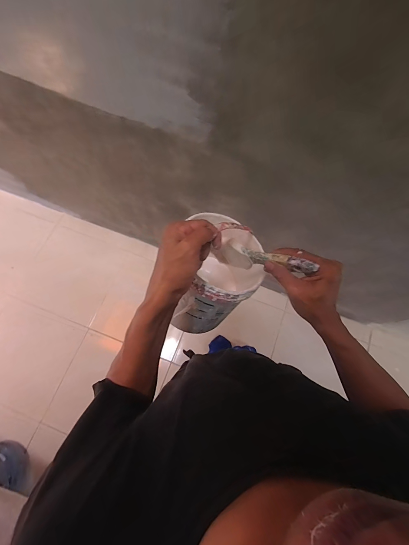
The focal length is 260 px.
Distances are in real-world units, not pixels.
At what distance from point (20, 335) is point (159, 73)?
141.4 cm

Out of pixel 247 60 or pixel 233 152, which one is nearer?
pixel 247 60

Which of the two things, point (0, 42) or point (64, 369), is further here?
point (64, 369)

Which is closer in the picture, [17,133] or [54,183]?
[17,133]

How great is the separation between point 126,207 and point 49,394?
1.01m

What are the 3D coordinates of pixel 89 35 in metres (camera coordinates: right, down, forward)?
(-0.240, -0.492, 0.534)

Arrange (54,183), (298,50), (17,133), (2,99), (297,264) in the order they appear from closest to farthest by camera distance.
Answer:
(297,264) < (298,50) < (2,99) < (17,133) < (54,183)

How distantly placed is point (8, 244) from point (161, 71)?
1391 millimetres

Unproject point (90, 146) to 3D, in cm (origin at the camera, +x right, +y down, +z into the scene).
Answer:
(-38.8, -43.0, 87.4)

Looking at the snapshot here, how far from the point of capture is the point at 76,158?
99.1cm

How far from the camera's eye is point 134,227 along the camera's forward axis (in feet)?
4.54

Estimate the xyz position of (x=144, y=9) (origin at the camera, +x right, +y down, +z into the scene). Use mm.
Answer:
(-109, -473, 463)

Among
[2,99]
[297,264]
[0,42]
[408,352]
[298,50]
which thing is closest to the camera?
[297,264]

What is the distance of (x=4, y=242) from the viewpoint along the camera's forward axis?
145.8 centimetres

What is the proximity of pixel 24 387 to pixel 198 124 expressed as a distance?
1467 millimetres

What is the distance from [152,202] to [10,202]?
1044 millimetres

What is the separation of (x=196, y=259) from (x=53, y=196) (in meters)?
1.45

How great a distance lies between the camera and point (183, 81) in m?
0.56

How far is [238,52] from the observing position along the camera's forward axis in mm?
483

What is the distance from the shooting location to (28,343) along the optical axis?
1.35 meters

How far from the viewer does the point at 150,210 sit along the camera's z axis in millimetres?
1168

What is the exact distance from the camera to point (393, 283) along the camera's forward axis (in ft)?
4.03

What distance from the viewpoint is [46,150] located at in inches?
41.10
